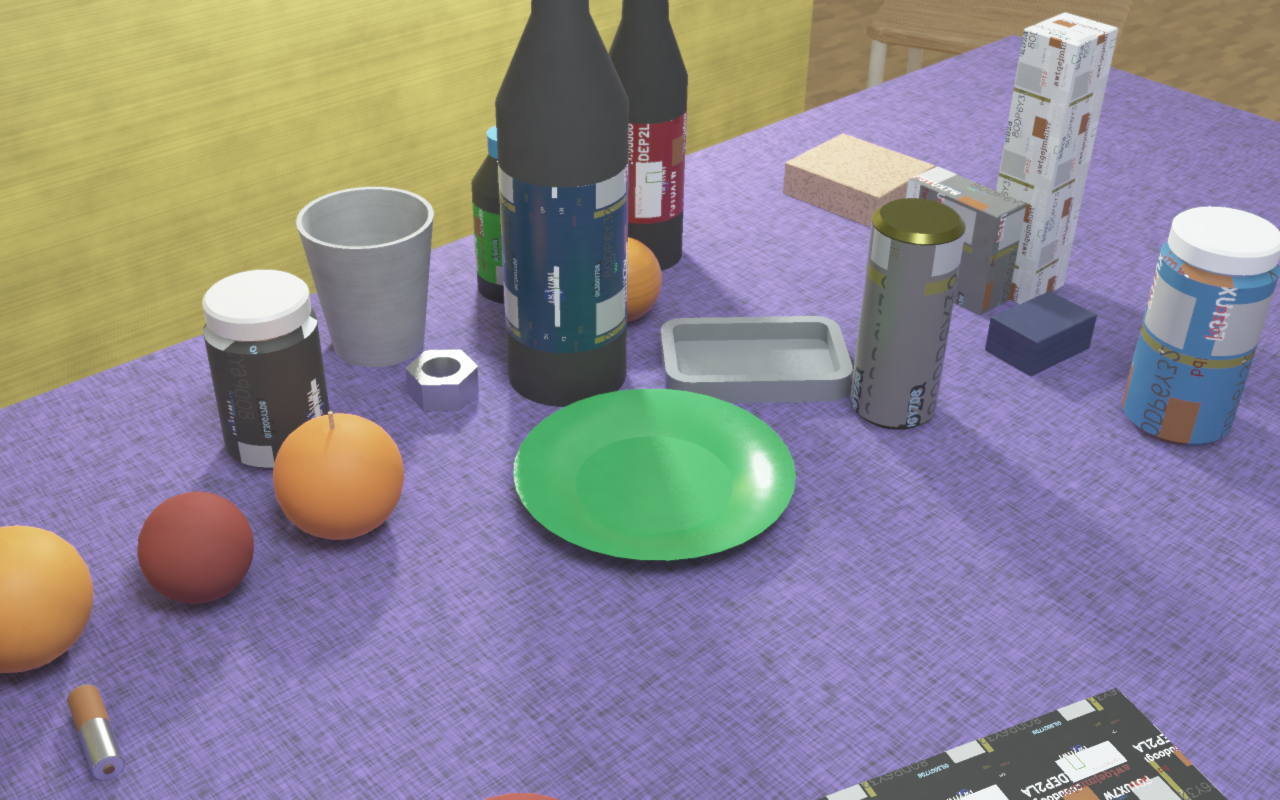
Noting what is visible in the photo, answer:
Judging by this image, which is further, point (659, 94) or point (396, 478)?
point (659, 94)

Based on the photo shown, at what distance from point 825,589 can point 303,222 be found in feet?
1.309

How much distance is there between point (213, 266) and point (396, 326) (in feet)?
1.417

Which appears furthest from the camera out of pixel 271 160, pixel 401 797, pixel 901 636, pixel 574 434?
pixel 271 160

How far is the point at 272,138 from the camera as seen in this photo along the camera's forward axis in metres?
1.229

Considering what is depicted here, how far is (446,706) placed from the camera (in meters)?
0.661

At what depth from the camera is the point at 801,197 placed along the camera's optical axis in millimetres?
1105

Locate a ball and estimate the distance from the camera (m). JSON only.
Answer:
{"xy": [195, 547], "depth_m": 0.683}

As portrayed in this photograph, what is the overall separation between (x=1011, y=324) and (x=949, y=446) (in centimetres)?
11.5

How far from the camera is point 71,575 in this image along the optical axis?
66.1cm

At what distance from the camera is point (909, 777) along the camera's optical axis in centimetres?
55.1

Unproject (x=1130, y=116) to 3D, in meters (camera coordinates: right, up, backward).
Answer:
(0.442, 0.255, -1.256)

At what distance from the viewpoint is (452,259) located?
1021 millimetres

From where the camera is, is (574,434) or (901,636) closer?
(901,636)

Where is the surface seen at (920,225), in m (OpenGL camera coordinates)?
(0.158, 0.098, -0.785)

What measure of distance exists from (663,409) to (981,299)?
0.258m

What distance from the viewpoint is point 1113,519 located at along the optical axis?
0.783 metres

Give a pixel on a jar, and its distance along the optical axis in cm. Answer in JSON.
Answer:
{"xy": [263, 361], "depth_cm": 76.3}

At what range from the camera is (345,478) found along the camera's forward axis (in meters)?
0.722
